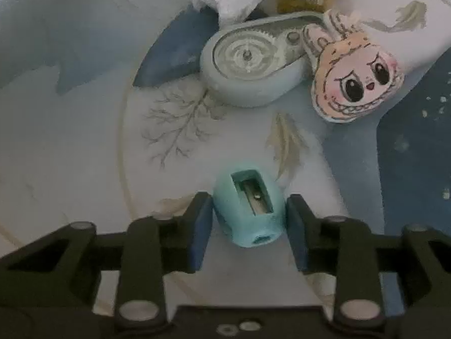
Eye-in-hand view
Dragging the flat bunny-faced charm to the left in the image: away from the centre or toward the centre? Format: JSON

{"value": "toward the centre"}

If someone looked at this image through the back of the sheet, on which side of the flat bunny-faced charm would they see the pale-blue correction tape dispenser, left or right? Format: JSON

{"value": "right"}

